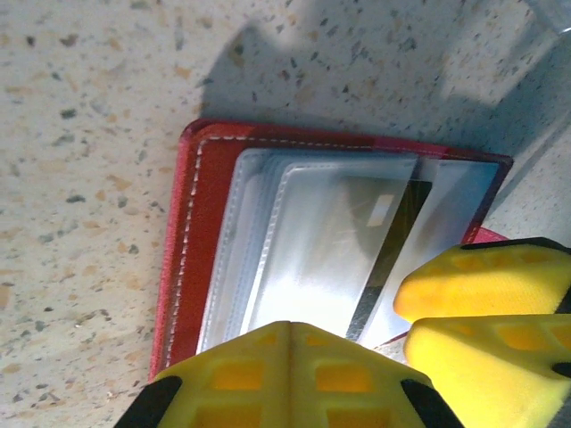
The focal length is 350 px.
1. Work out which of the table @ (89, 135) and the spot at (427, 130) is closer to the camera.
the table @ (89, 135)
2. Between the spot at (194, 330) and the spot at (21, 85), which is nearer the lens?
the spot at (21, 85)
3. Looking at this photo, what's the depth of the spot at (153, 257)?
~8.0 cm
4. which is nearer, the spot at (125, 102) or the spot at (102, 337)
the spot at (125, 102)
